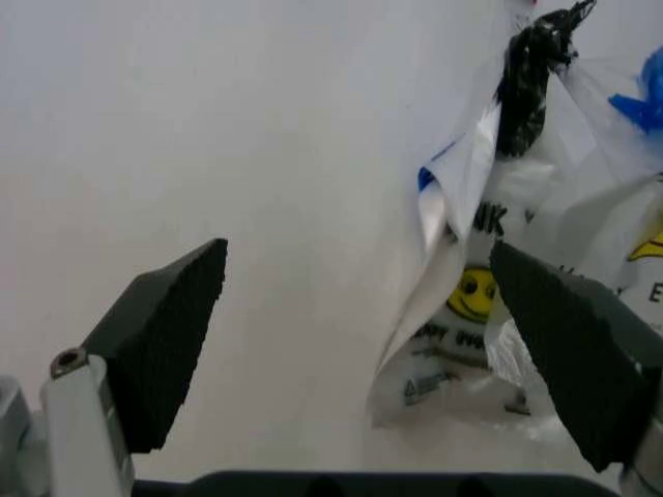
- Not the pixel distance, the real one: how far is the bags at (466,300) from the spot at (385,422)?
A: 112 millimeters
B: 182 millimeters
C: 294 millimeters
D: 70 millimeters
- B
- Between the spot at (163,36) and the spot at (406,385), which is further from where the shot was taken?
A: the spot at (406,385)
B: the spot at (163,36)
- A
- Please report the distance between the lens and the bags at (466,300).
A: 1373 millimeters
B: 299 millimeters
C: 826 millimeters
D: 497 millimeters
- D
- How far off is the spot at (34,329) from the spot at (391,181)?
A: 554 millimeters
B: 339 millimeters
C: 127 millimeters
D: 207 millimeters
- A
